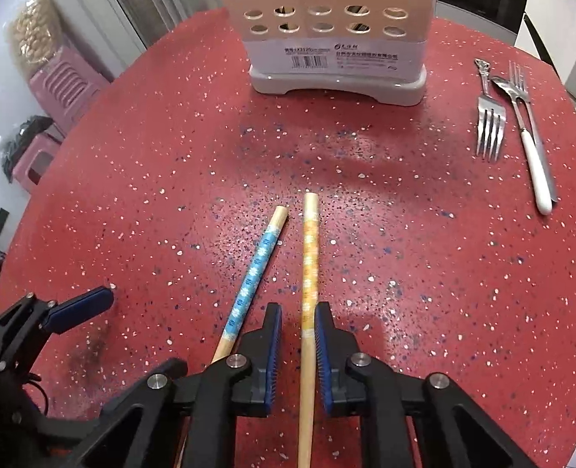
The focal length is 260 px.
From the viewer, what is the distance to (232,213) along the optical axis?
16.9 cm

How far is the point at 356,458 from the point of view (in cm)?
9.6

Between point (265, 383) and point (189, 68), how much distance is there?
36.1cm

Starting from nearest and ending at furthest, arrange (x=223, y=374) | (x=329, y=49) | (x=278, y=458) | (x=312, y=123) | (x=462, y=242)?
(x=223, y=374)
(x=278, y=458)
(x=462, y=242)
(x=329, y=49)
(x=312, y=123)

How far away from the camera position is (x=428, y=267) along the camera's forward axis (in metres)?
0.130

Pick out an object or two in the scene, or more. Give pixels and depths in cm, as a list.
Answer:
- orange chopstick [310,253]: 14.2 cm

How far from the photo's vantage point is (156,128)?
0.765 feet

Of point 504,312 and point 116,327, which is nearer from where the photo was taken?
point 504,312

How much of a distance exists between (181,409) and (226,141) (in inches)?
7.42

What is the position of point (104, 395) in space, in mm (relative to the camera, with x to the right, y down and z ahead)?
(-145, 122, 134)

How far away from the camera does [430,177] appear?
0.495 feet

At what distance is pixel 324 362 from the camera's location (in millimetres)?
80

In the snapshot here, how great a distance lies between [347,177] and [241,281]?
0.303ft

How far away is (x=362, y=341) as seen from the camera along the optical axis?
0.403ft

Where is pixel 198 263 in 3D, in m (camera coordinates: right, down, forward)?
(-0.058, 0.018, 0.160)

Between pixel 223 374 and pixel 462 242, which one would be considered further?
pixel 462 242

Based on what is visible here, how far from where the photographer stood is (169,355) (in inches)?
5.47

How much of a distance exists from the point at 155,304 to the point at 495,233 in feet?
0.747
